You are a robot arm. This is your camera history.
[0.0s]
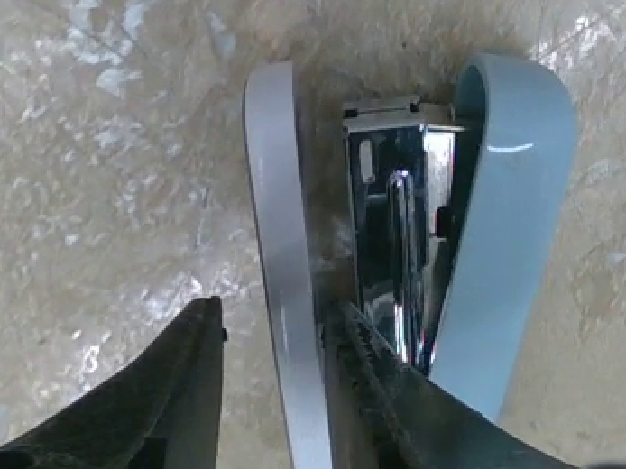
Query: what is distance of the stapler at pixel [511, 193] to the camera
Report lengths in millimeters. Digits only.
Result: 128
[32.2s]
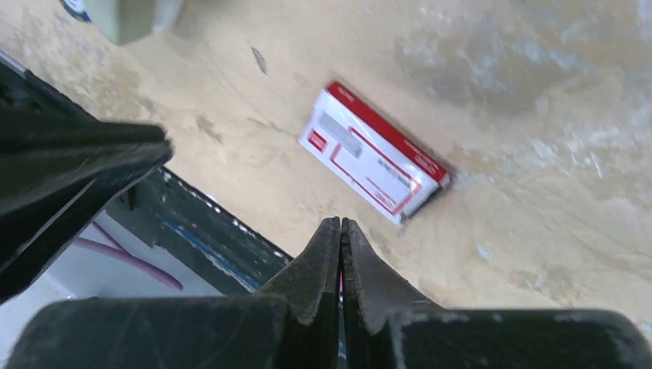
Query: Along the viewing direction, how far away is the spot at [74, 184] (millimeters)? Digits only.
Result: 144
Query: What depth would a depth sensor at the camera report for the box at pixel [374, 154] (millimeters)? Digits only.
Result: 194
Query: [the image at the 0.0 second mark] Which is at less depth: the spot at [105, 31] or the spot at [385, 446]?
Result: spot at [385, 446]
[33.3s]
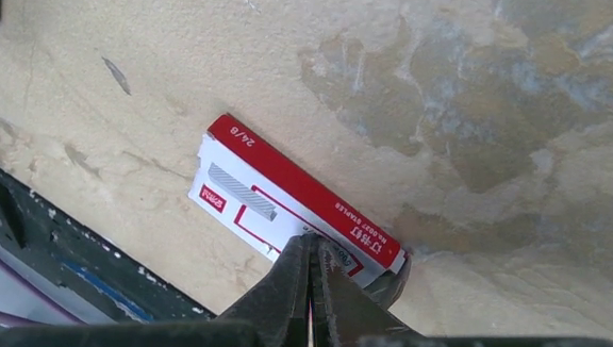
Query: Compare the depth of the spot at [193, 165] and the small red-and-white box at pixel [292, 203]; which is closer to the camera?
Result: small red-and-white box at pixel [292, 203]
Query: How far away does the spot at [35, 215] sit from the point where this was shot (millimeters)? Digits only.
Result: 303
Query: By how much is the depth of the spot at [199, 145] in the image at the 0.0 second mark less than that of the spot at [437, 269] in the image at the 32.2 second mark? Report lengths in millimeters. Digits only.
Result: 74
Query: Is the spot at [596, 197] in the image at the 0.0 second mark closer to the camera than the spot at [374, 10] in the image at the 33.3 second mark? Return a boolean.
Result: false
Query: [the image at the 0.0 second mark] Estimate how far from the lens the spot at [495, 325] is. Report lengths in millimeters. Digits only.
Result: 143
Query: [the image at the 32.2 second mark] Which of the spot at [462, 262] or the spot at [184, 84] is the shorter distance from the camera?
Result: spot at [462, 262]
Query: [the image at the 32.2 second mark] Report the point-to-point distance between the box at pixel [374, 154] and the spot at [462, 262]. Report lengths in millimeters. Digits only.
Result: 79
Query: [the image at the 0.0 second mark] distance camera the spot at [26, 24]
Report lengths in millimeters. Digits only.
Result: 147
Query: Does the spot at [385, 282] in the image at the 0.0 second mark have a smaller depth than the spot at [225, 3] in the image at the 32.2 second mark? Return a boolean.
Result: true
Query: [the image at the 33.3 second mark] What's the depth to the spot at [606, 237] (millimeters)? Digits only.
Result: 104
